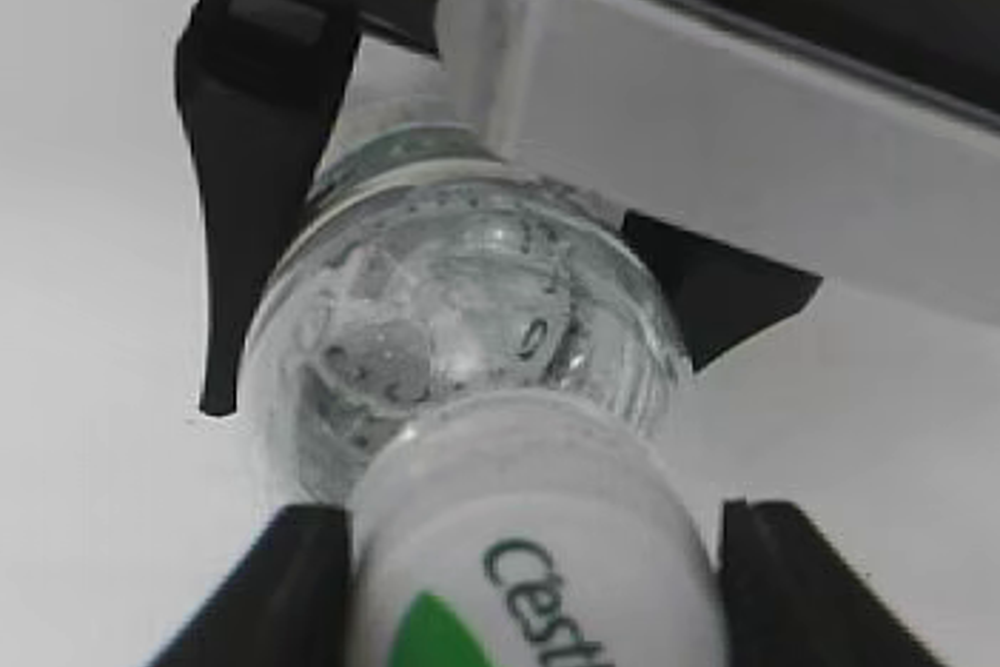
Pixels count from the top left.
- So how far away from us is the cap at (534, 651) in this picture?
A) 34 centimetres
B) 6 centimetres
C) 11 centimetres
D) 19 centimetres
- C
